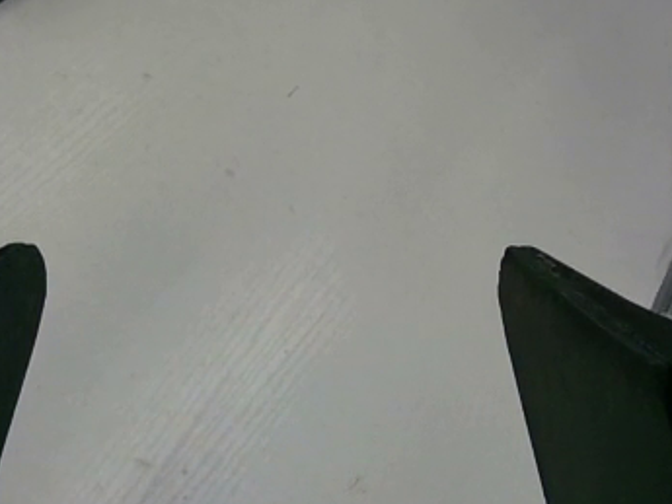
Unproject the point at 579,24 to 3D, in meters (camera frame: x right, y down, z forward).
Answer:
(0.174, -0.163, 0.539)

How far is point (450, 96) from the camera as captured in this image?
468 millimetres

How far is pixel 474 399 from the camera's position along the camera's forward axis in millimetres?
436

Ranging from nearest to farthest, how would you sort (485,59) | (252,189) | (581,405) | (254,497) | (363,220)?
(581,405) → (254,497) → (252,189) → (363,220) → (485,59)

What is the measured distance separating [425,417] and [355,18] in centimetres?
23.0

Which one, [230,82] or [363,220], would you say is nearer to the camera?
[230,82]

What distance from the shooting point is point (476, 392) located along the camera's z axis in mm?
437

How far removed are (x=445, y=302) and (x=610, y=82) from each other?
22.8cm

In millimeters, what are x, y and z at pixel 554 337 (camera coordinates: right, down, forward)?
(34, 13, 122)

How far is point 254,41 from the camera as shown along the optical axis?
40.6 centimetres

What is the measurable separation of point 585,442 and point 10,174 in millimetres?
293

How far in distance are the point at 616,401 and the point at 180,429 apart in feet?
0.923

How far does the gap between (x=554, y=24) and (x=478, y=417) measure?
27.7cm

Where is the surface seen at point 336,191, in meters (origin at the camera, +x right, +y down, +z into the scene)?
(0.000, -0.033, 0.415)

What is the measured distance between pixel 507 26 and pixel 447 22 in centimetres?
5.1

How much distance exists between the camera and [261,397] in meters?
0.375

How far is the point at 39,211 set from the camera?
337 mm

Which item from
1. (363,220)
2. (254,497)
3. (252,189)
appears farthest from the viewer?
(363,220)

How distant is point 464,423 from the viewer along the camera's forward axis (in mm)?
430

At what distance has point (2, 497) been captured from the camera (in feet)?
1.025

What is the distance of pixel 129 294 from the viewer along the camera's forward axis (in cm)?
35.1

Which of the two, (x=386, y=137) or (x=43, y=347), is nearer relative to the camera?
(x=43, y=347)

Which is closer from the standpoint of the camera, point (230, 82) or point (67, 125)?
point (67, 125)
